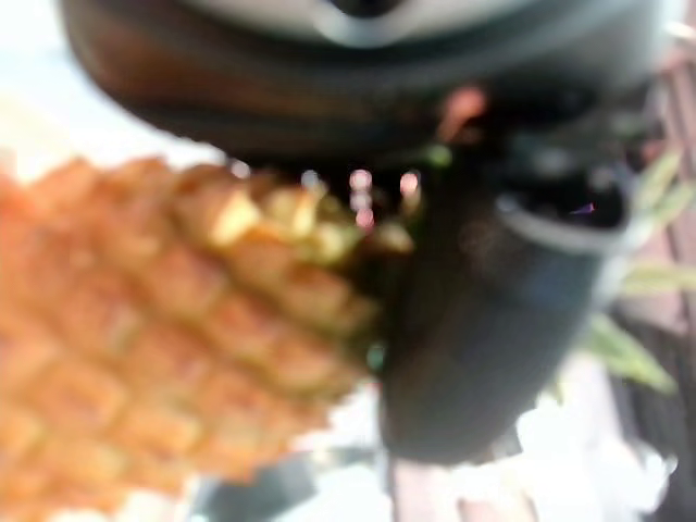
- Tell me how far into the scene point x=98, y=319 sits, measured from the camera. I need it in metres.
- 0.072 m.
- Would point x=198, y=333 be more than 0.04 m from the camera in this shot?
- Yes.
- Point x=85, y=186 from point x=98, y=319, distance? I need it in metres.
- 0.036 m.
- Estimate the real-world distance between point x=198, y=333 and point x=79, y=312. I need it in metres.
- 0.026 m.
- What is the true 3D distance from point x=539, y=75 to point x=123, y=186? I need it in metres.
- 0.092 m.
